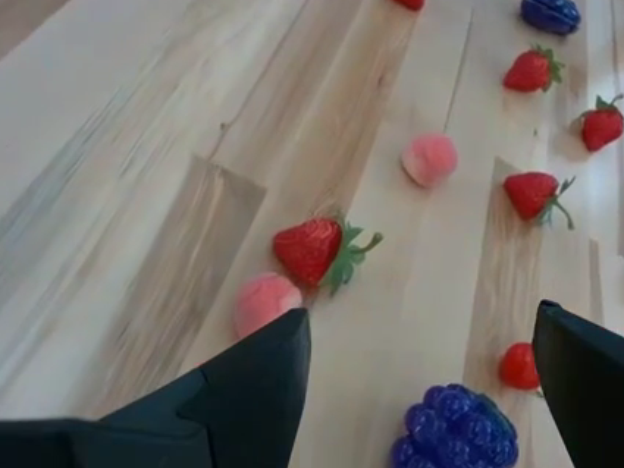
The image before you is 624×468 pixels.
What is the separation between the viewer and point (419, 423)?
0.19 meters

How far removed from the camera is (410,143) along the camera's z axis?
305 mm

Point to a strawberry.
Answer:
[316, 250]

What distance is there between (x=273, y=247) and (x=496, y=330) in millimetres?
137

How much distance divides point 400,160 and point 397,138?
0.057 feet

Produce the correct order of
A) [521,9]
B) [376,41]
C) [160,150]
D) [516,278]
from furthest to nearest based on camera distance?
[521,9], [376,41], [516,278], [160,150]

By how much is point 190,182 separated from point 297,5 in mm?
162

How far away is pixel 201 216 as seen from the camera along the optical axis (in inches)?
9.21

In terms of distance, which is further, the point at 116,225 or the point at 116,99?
the point at 116,99

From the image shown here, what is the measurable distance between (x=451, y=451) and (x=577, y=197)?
9.80 inches

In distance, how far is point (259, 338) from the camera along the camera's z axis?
0.09 meters

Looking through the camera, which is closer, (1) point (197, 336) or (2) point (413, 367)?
(1) point (197, 336)

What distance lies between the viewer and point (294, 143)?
273mm

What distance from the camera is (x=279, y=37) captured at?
0.31 m

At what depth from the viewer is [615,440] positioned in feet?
0.22

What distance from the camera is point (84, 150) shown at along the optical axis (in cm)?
22.9

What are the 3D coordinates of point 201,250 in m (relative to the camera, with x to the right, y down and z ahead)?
(-0.049, 0.008, 0.226)

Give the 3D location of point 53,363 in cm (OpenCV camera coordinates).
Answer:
(-9.5, 4.8, 18.8)
